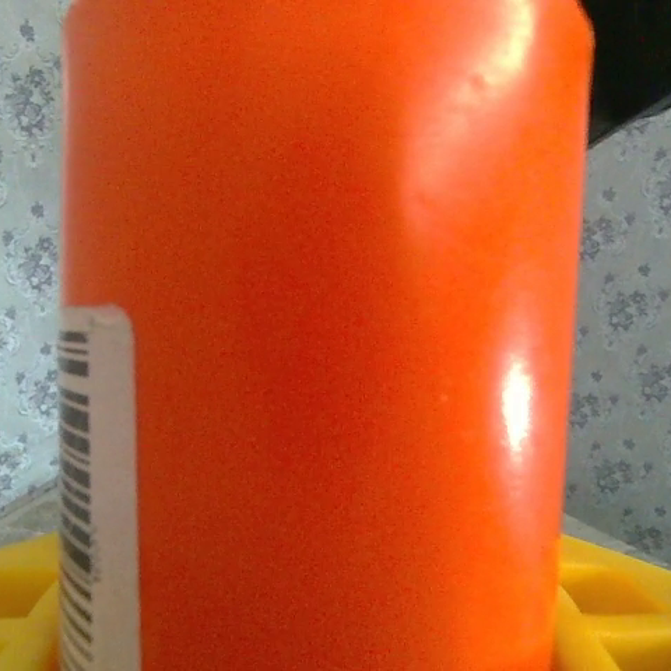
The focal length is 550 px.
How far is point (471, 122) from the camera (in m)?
0.05
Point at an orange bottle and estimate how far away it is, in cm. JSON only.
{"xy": [325, 195], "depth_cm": 4.6}
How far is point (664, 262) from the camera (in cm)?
55.4
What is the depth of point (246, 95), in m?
0.05
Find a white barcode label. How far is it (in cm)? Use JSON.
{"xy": [95, 348], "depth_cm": 5.2}
